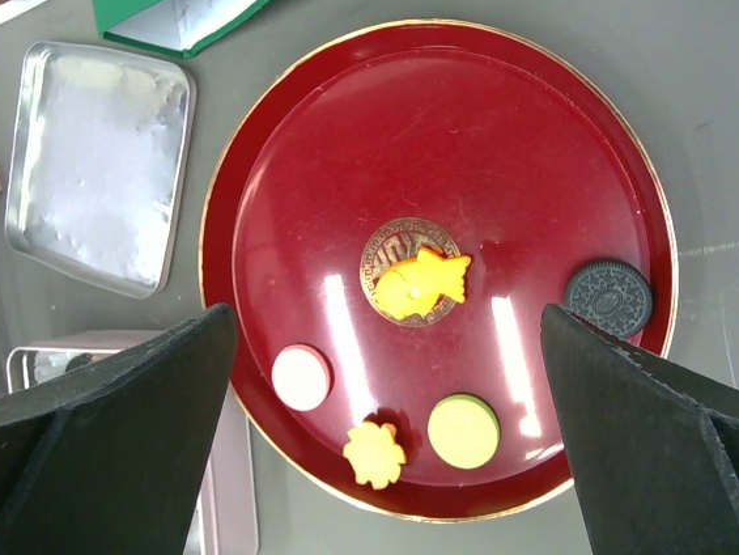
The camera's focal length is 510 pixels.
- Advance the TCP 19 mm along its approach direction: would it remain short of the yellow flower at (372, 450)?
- Yes.
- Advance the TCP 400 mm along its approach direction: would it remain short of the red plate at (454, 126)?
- No.
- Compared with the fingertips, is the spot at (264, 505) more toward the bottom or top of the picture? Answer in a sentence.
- The spot at (264, 505) is nearer the bottom of the picture than the fingertips.
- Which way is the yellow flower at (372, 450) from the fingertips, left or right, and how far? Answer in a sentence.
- To be in line with the yellow flower at (372, 450), the fingertips should slide 1.4 cm to the left.
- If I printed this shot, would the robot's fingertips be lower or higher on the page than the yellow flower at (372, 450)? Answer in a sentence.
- The robot's fingertips are higher in the shot.
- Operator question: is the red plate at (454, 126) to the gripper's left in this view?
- No.
